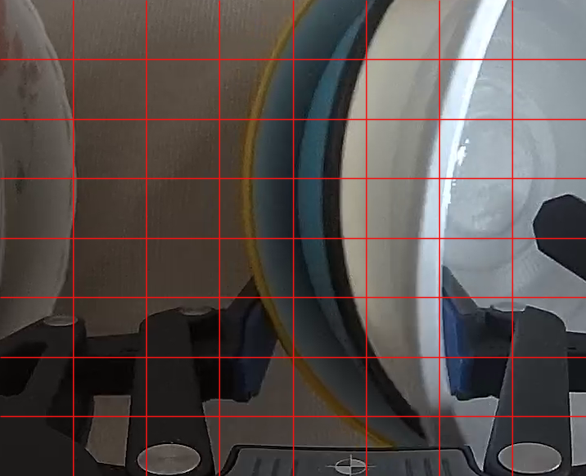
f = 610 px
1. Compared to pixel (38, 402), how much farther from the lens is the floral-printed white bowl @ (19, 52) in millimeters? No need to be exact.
86 millimetres
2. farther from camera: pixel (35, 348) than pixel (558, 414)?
yes
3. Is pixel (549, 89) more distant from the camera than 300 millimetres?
no
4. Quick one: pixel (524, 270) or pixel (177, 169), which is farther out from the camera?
pixel (177, 169)
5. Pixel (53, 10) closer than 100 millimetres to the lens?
no
